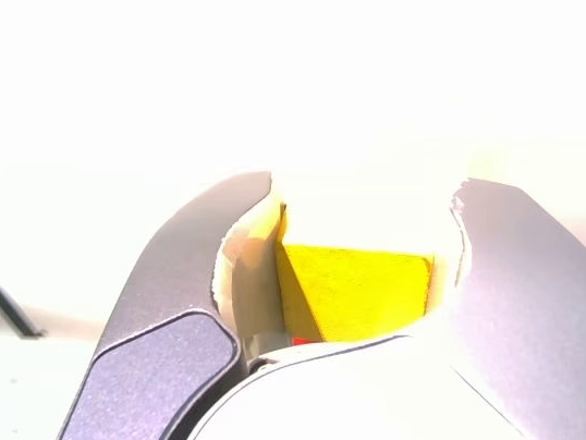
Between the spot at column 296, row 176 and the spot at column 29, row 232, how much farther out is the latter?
Close to 6.1 cm.
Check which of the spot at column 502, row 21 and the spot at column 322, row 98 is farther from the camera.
The spot at column 322, row 98 sits farther back.
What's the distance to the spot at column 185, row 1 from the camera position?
Looks like 16.6 cm.
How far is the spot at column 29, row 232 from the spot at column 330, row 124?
Best guess: 20.5 cm.
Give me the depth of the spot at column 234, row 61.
Estimated at 17.6 cm.
